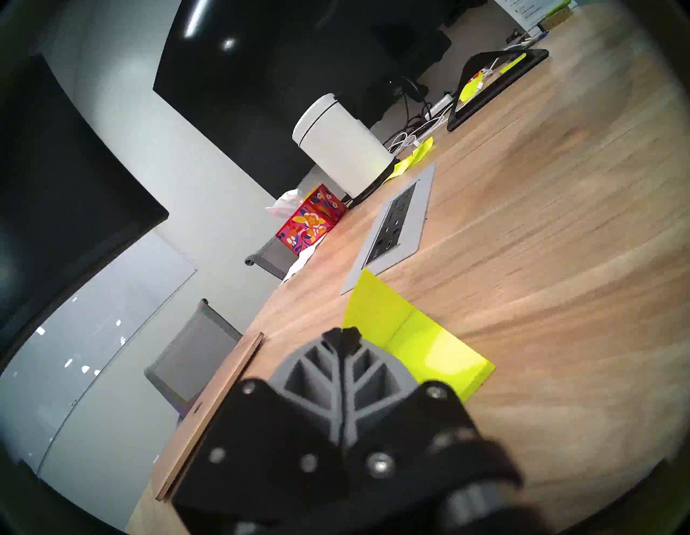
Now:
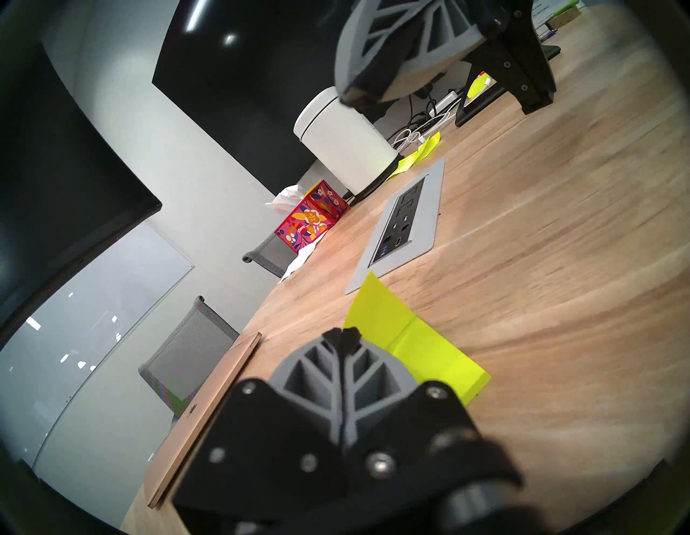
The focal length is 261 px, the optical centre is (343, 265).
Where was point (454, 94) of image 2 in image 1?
[449, 97]
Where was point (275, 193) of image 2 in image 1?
[276, 197]
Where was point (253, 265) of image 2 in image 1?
[255, 267]
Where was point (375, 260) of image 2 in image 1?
[368, 261]
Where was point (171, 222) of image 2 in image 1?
[174, 227]
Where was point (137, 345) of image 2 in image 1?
[142, 348]
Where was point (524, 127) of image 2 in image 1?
[507, 134]
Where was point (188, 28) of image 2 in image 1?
[187, 34]
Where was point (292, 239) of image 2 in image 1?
[293, 241]
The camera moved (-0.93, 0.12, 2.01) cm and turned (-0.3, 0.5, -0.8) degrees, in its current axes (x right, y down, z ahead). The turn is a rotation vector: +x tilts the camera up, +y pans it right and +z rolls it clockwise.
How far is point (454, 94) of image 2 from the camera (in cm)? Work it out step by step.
Same point in image 1: (449, 97)
Lens distortion: too large to triangulate
Estimated depth ~ 77.0 cm
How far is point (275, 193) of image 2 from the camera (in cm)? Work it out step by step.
Same point in image 1: (276, 197)
Lens distortion: small
Without the rotation = (276, 197) rotated by (0.3, -0.5, 0.8) degrees = (274, 194)
Parallax in x = 274 - 275 = -1 px, too small to triangulate
Estimated depth ~ 134.3 cm
